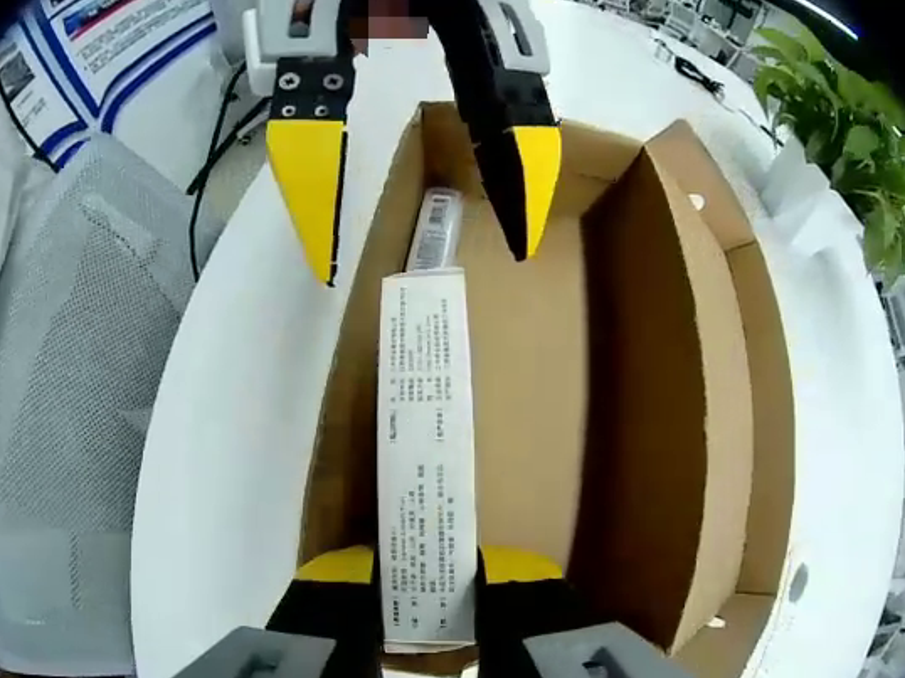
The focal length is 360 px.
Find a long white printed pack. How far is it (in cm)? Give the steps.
Pixel: (426, 448)
Endpoints: (379, 461), (473, 459)
Span in pixels = sqrt((473 - 379)**2 + (461 - 459)**2) = 94 px
Real span ~ 2.6 cm
Depth = focal length * real span / span in pixels = 360 * 2.6 / 94 = 10.0 cm
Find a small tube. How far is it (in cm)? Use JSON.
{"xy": [436, 229], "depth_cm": 20.9}
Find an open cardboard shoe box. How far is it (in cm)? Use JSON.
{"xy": [680, 397], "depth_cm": 13.5}
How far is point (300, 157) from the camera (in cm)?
7.4
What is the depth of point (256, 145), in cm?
133.6
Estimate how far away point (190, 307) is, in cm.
23.9
